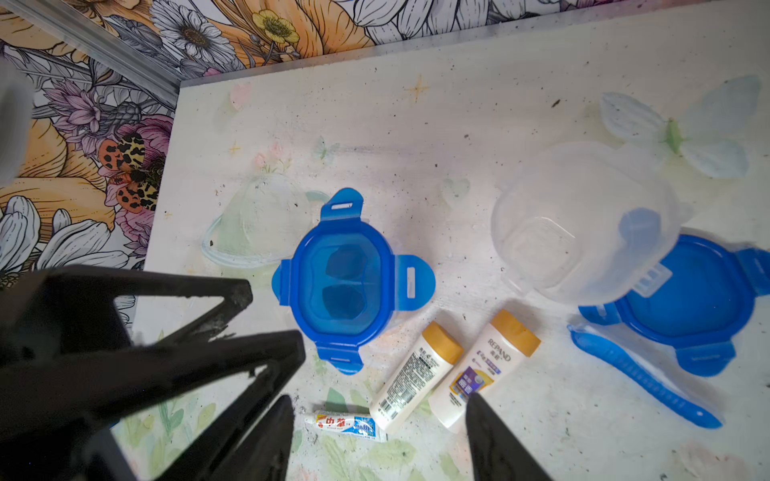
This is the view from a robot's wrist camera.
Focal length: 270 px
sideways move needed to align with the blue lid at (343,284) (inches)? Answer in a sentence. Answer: The lateral move that lines the hand up with the blue lid at (343,284) is 1.0 in to the left.
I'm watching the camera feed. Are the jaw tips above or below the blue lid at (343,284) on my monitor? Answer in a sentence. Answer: The jaw tips appear below the blue lid at (343,284) in the 2D image.
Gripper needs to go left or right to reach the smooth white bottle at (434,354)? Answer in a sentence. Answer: To line up with the smooth white bottle at (434,354), the gripper must shift right.
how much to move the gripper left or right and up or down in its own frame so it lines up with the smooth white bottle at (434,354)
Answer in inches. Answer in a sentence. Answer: To center the smooth white bottle at (434,354) on the tool axis, the gripper moves 2.2 in to the right and 5.0 in down.
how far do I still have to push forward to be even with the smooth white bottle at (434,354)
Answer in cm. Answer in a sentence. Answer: For the fingertips to be even with the smooth white bottle at (434,354), the arm must advance 14.3 cm.
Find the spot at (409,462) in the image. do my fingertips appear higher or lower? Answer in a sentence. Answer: The fingertips are higher in the image.
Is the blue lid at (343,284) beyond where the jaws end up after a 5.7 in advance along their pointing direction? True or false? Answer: False
